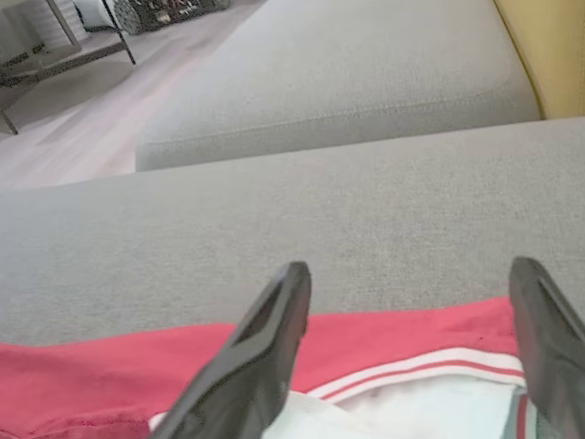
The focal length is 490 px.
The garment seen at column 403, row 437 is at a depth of 17.7 centimetres.
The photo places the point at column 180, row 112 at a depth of 74.6 centimetres.
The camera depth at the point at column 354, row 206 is 35.6 centimetres.
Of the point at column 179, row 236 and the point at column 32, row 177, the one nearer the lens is the point at column 179, row 236.
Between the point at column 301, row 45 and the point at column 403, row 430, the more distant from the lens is the point at column 301, row 45.
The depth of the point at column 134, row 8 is 331.1 centimetres.
